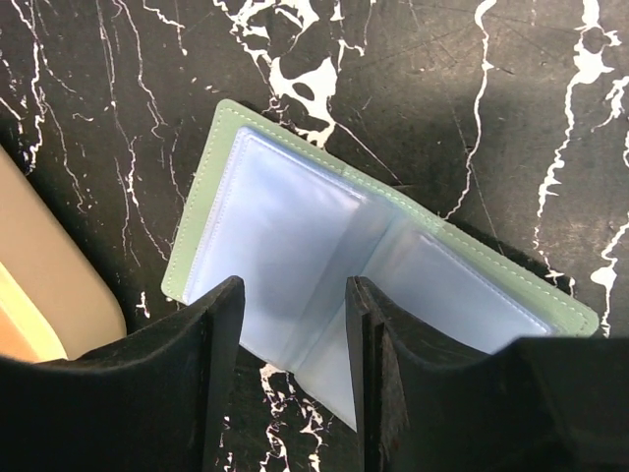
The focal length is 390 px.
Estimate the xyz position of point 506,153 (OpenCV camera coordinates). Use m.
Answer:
(0.065, -0.029, 0.131)

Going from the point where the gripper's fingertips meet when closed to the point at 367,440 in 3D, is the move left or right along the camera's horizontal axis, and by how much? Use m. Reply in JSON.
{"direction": "right", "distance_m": 0.023}

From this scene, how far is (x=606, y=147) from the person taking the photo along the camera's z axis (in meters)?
0.121

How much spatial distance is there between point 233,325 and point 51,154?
156mm

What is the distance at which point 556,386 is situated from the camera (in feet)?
0.107

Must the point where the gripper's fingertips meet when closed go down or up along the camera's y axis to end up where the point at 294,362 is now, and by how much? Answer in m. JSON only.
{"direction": "down", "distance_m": 0.042}

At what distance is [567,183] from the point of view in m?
0.127

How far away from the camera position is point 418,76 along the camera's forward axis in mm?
133

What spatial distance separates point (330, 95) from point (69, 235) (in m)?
0.165

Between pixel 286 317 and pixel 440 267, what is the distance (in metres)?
0.073

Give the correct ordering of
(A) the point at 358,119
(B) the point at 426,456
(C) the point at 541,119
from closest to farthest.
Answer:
(B) the point at 426,456, (C) the point at 541,119, (A) the point at 358,119

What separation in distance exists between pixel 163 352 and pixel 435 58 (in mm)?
122

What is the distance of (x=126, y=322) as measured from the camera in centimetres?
22.5

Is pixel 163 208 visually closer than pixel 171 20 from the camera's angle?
No

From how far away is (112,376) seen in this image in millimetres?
50

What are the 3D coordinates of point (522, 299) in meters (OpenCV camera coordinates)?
(0.077, 0.022, 0.142)

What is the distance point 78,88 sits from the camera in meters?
0.186

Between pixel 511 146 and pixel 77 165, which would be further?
pixel 77 165

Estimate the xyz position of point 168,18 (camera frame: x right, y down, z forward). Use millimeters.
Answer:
(-61, -92, 159)

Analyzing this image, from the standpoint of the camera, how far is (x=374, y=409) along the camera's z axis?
9.8cm

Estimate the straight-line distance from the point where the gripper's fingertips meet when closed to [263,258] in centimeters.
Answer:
2.9

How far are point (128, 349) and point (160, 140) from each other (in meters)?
0.126

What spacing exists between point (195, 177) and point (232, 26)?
6.4cm

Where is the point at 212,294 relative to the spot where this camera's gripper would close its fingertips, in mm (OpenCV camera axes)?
(-24, 0, -29)

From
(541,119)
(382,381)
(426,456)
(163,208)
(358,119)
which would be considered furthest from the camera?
(163,208)

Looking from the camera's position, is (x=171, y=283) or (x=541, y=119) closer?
(x=541, y=119)

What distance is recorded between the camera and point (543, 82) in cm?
12.1
